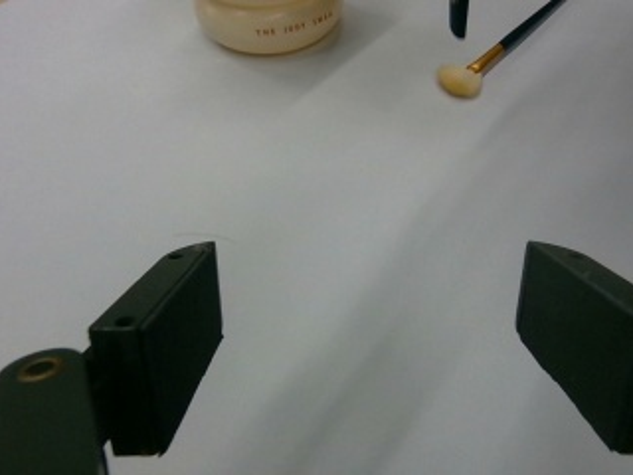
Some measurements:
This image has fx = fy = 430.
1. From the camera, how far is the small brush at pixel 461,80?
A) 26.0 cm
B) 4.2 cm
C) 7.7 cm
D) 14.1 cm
A
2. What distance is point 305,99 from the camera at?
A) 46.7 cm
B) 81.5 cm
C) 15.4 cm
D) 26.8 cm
D
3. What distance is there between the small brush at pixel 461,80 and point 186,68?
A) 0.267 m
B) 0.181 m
B
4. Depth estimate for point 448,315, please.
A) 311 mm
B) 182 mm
B
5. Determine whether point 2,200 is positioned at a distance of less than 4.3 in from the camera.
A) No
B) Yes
A
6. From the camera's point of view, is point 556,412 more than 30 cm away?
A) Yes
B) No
B
